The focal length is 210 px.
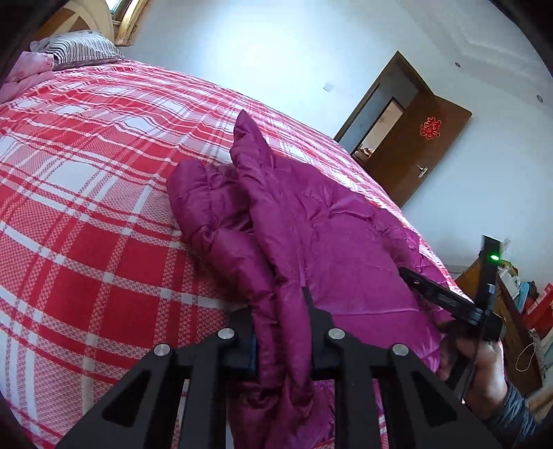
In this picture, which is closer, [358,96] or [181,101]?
[181,101]

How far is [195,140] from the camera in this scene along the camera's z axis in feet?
0.960

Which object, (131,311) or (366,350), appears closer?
(366,350)

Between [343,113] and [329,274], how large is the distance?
2.504 metres

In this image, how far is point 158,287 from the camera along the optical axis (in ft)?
0.375

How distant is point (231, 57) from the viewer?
1.462m

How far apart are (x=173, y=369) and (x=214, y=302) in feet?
0.220

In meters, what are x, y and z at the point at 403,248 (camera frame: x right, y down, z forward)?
(0.188, 0.016, 0.282)

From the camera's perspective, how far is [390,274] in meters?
0.189

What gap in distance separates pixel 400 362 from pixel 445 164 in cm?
262.6

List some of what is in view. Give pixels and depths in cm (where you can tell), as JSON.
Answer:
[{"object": "red-and-white plaid bed", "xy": [103, 193], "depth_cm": 13.0}, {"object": "striped pillow", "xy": [80, 48]}, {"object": "puffy sleeve", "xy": [214, 214], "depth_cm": 14.1}, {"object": "brown door", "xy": [425, 145], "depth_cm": 190.4}]

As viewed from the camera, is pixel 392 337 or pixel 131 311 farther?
pixel 392 337

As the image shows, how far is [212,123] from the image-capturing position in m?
0.386

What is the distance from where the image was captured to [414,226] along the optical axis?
2064 millimetres

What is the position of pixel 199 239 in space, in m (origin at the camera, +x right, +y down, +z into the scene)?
(-0.050, 0.001, 0.128)

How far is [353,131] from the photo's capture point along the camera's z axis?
3.790 m

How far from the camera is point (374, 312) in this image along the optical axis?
0.147 metres

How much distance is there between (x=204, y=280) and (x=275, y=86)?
89.03 inches
